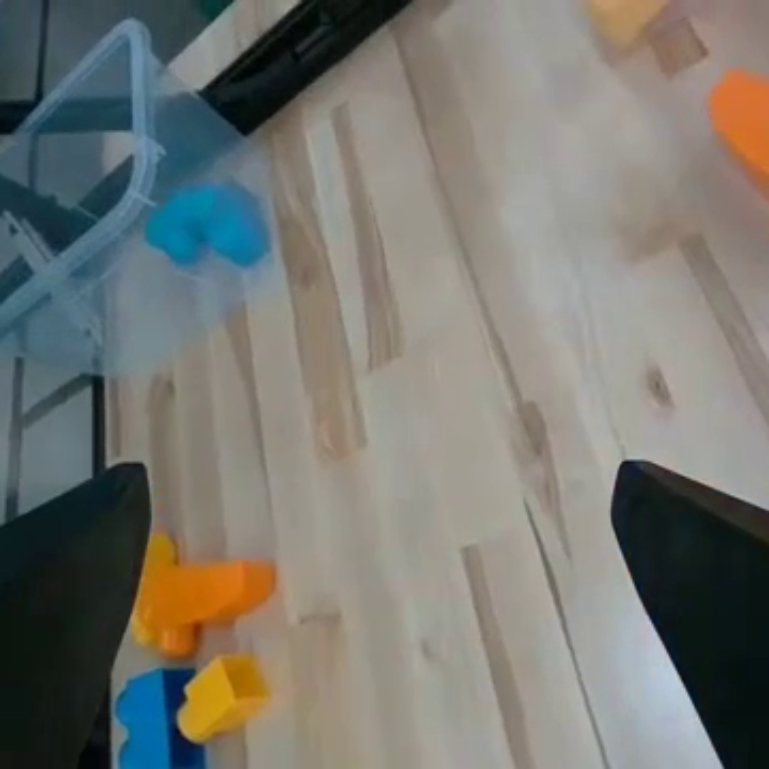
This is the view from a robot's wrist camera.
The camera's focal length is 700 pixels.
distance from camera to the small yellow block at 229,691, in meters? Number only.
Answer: 0.420
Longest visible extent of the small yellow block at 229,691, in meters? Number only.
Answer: 0.061
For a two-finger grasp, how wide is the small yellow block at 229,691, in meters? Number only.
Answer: 0.039
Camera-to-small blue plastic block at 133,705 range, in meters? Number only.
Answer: 0.470
